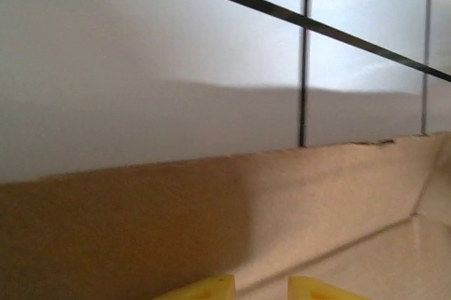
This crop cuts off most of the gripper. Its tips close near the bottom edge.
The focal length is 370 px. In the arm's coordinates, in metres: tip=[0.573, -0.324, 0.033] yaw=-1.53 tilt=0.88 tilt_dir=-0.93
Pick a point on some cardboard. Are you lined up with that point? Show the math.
Cardboard: at (146, 222)
Going straight down, the gripper lands at: (226, 279)
Error right in the picture: about -0.025 m
Error up in the picture: about 0.019 m
Picture right, in the arm's axes = (cos(yaw), sin(yaw)) = (cos(-1.53), sin(-1.53)) = (0.041, -0.999)
Picture up, in the arm's axes = (-sin(yaw), cos(yaw)) = (0.999, 0.041)
Move = error right * picture right + error up * picture up = -0.025 * (0.041, -0.999) + 0.019 * (0.999, 0.041) = (0.018, 0.026) m
Target = tip + move = (0.573, -0.324) + (0.018, 0.026) = (0.591, -0.298) m
Distance to move = sqrt(0.018^2 + 0.026^2) = 0.032 m
Lined up (within 0.02 m)? 0.032 >= 0.02, so no
